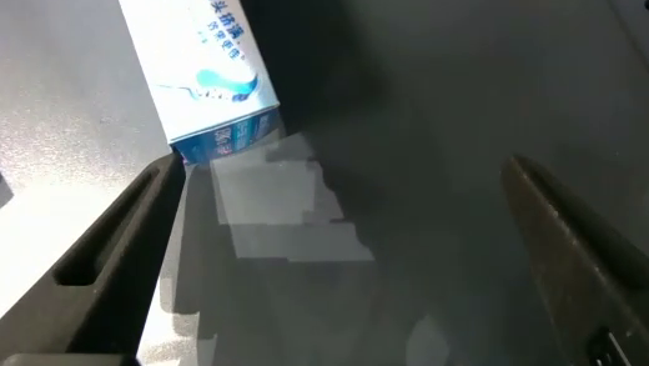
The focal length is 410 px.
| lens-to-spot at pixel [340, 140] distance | 16.2 cm |
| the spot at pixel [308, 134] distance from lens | 15.8 cm |
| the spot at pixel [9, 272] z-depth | 12.7 cm |
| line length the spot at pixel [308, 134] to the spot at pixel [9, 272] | 11.0 cm |
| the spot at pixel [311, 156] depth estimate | 15.8 cm |
